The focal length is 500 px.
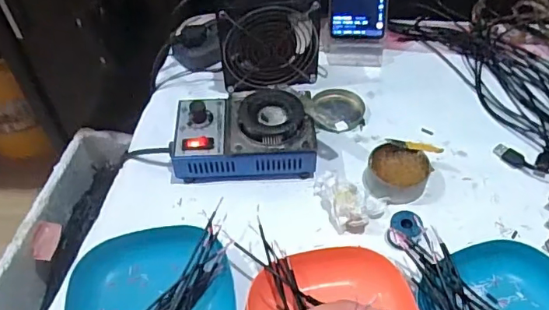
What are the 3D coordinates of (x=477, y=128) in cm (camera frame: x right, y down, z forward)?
(24.0, -3.2, 59.1)

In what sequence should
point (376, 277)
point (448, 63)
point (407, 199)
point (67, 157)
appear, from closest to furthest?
point (376, 277) < point (407, 199) < point (448, 63) < point (67, 157)

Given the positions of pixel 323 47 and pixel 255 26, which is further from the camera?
pixel 323 47

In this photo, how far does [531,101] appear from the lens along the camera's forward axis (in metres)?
0.611

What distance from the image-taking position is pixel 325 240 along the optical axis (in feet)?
1.626

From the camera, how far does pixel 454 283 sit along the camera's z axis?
1.410ft

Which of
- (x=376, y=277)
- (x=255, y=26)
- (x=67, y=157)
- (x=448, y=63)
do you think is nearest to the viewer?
(x=376, y=277)

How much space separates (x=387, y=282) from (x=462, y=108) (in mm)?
279

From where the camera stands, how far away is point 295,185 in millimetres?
542

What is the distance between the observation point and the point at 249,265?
1.569 feet

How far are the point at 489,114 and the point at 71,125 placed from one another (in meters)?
0.774

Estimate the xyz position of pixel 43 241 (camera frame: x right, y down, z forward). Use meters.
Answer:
(-0.399, 0.149, 0.878)

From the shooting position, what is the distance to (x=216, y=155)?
522 millimetres

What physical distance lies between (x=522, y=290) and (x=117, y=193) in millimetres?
409

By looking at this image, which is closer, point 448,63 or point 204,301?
point 204,301

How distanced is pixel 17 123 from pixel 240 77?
79.8cm

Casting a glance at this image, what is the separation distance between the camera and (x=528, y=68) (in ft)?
2.113

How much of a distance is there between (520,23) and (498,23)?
28mm

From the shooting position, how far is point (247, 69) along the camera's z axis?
2.033ft

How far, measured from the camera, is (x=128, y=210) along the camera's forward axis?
524 millimetres

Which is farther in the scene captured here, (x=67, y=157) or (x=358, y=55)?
(x=67, y=157)

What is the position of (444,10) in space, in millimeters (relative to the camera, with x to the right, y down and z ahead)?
(246, -209, 732)

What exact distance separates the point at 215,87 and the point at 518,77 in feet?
1.268
